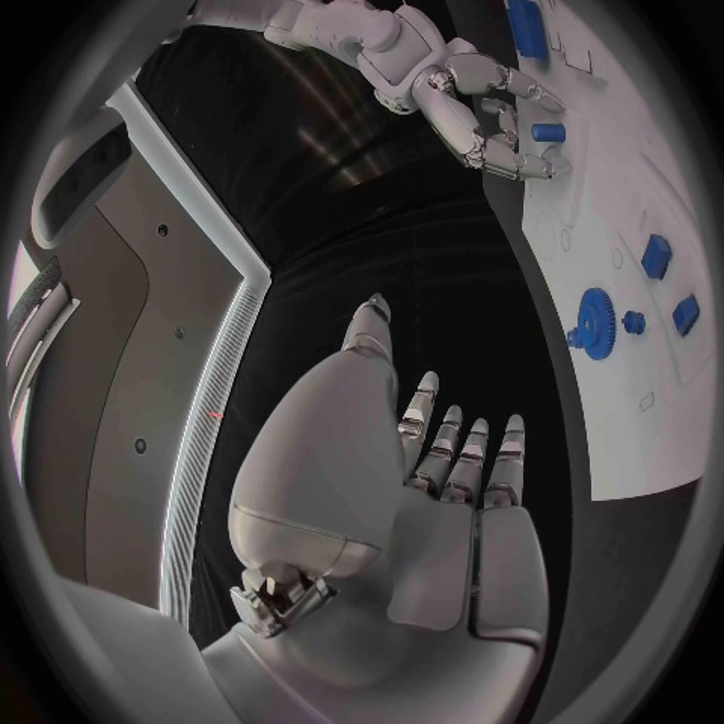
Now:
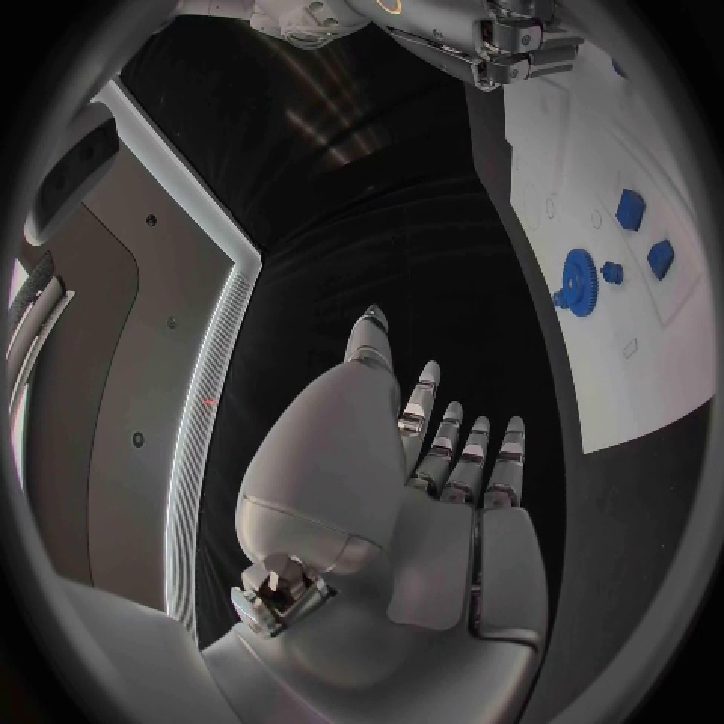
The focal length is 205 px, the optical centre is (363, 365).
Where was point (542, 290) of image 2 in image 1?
[555, 326]
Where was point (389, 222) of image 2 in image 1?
[399, 244]
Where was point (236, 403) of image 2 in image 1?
[240, 417]
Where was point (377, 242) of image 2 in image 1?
[386, 264]
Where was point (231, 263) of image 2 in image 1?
[240, 277]
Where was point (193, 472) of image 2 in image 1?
[194, 483]
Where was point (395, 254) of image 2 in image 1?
[404, 277]
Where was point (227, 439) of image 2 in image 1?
[229, 453]
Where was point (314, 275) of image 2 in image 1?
[322, 294]
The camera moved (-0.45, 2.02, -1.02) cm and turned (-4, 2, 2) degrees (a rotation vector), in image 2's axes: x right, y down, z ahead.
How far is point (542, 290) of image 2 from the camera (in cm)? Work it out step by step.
Match in image 1: (555, 326)
Lens distortion: too large to triangulate
Depth by eye: about 24.7 cm
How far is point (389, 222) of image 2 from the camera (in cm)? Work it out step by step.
Match in image 1: (399, 244)
Lens distortion: too large to triangulate
Depth by eye: about 103.8 cm
